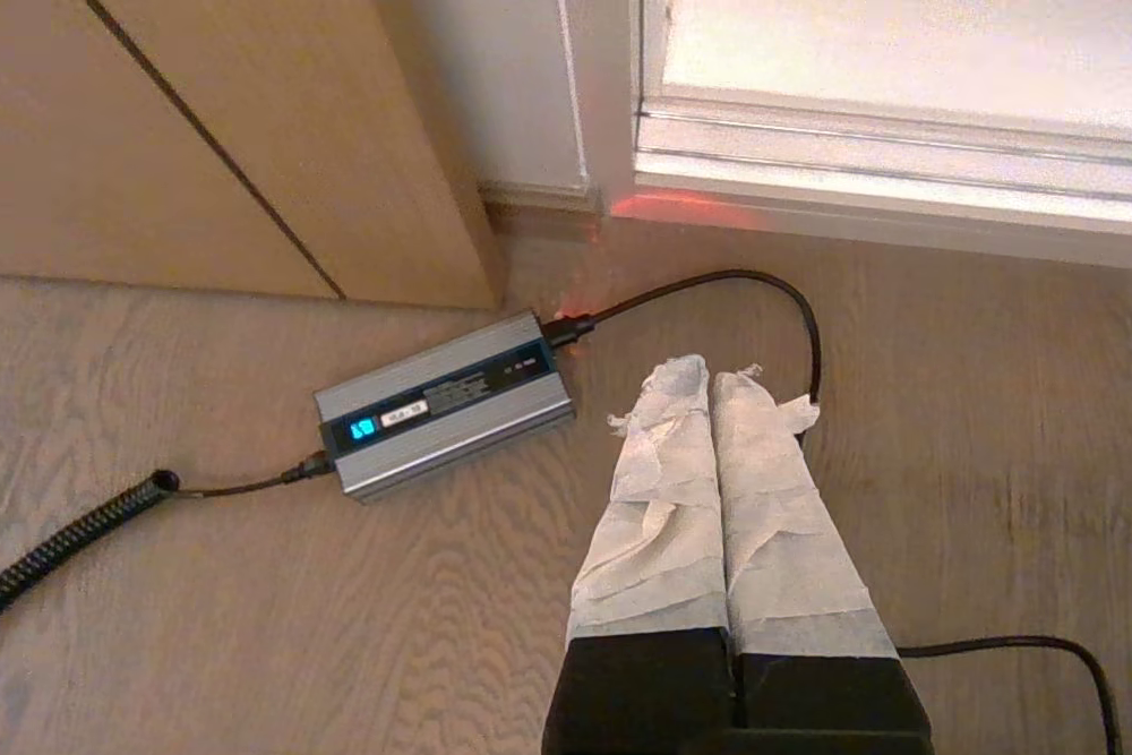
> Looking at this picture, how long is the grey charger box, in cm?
22.6cm
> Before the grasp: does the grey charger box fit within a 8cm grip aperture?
No
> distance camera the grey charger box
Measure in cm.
70.8cm
